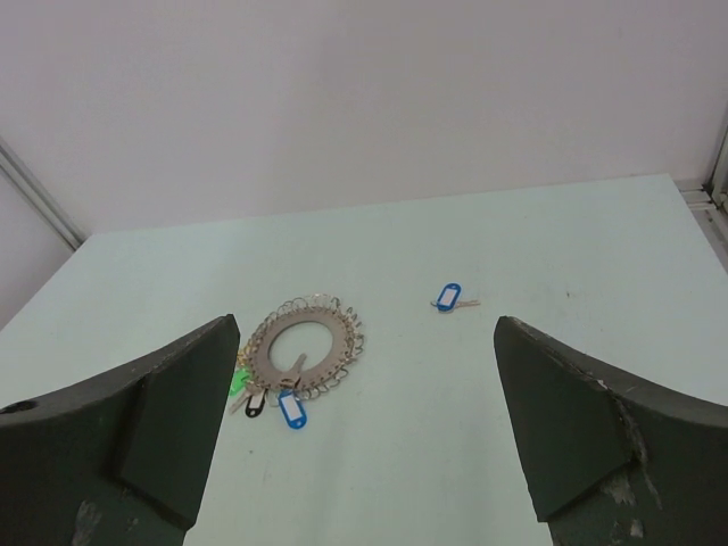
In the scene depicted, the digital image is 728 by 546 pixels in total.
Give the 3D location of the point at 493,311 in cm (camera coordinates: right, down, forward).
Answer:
(15.3, 4.3, 54.9)

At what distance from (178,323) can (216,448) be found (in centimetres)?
24.2

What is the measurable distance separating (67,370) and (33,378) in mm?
56

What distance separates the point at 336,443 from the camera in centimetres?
47.1

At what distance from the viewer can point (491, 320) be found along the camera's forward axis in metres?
0.541

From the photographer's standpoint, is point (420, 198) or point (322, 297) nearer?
point (322, 297)

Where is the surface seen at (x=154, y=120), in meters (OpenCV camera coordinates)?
(-0.357, -0.259, 0.732)

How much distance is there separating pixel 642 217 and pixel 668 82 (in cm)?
17.5

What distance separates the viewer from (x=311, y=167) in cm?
74.8

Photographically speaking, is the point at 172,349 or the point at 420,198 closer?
the point at 172,349

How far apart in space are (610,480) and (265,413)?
0.485 meters

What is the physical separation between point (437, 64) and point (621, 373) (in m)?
0.594

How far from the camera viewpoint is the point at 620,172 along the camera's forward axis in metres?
0.665

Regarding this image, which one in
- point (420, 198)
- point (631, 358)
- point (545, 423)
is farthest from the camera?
point (420, 198)

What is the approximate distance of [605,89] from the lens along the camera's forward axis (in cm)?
58.7

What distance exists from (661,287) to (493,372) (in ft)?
0.750

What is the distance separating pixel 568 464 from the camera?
96 mm

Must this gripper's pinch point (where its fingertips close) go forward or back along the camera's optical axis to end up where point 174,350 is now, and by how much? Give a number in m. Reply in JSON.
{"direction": "back", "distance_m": 0.040}

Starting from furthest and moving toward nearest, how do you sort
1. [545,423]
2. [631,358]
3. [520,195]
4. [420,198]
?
[420,198]
[520,195]
[631,358]
[545,423]

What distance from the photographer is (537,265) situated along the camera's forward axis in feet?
1.922

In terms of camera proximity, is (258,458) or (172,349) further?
(258,458)

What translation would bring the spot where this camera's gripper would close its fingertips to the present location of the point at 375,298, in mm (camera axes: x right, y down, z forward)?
(10, 14, 464)

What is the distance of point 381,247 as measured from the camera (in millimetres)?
689

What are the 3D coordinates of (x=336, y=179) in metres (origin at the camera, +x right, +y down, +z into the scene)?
(-0.056, -0.165, 0.757)

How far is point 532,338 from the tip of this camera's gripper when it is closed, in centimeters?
5.5

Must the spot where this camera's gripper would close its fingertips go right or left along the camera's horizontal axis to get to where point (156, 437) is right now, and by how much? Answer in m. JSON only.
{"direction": "left", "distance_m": 0.044}

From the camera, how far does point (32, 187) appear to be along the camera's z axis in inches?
34.55
